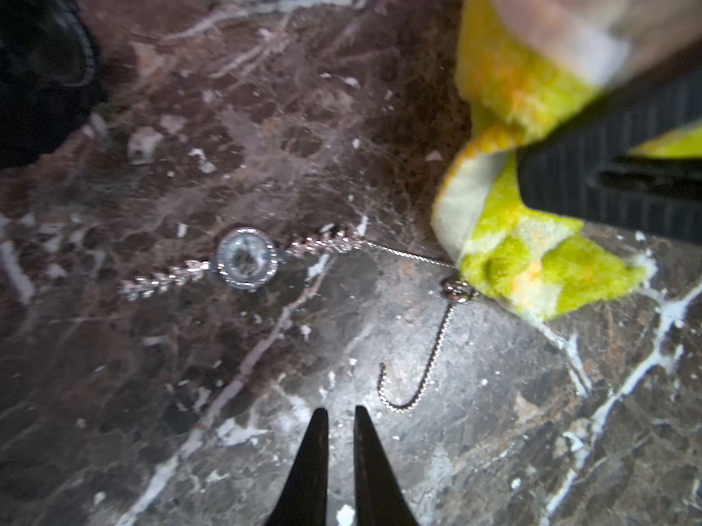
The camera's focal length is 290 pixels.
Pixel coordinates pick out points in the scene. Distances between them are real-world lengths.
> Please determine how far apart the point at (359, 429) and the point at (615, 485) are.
18.2 cm
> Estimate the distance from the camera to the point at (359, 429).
8.3 cm
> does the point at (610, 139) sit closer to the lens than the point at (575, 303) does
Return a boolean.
True
